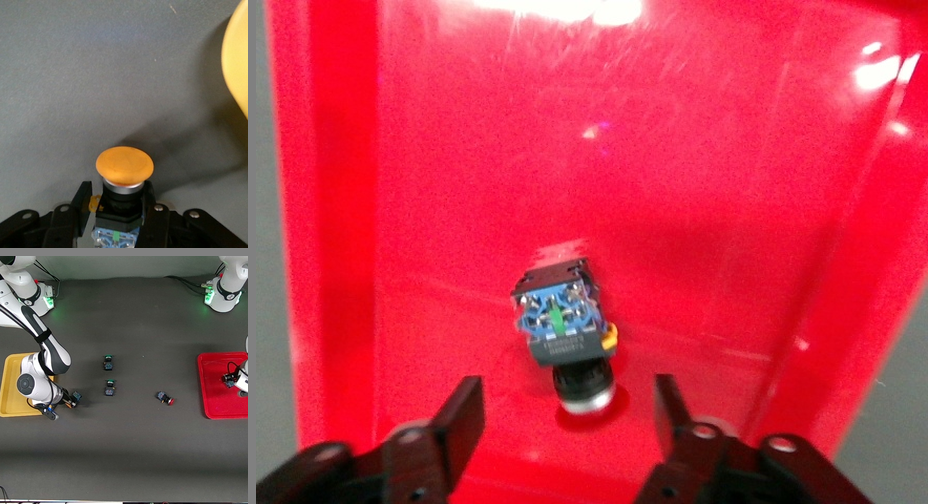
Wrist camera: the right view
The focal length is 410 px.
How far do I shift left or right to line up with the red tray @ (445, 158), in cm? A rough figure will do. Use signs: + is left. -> 6
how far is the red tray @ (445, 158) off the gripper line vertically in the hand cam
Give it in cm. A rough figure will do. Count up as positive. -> 11
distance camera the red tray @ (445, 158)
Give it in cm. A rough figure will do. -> 19
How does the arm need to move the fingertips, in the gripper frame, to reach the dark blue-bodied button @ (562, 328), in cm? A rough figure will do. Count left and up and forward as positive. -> 0, 3, 1
